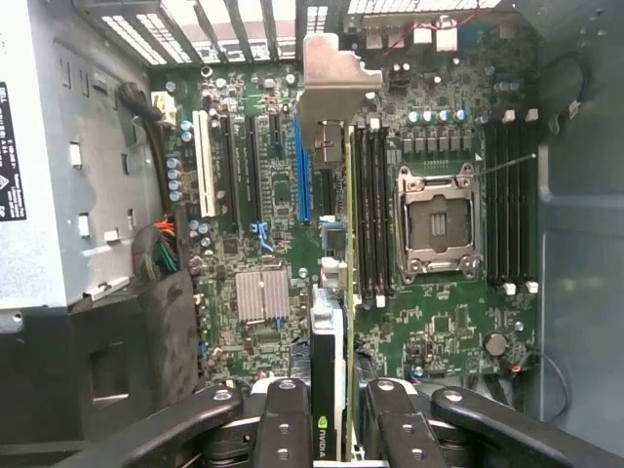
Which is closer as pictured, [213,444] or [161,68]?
[213,444]

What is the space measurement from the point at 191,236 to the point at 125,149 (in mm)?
87

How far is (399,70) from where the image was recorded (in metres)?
0.321

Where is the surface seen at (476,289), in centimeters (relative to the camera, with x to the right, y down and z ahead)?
(15.0, 4.6, 34.7)

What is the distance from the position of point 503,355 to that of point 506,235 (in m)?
0.112

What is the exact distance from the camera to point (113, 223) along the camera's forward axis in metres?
0.244

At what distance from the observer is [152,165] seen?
1.033 feet

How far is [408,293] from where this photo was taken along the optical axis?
13.56 inches

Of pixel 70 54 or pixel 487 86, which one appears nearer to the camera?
pixel 70 54

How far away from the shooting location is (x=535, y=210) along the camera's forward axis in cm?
33.9

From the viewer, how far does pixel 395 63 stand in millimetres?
319

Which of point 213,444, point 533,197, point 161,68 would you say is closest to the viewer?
point 213,444

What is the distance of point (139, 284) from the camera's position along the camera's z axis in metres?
0.251

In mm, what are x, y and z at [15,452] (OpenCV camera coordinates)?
(-153, 111, 196)

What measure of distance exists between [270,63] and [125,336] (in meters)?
0.239

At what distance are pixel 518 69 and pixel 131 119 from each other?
31.9 centimetres

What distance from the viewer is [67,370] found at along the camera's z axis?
0.190 metres

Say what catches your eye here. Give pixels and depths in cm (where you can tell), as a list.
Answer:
- motherboard (439, 322): 34.8 cm
- gpu (330, 336): 12.4 cm
- NVIDIA label (320, 433)
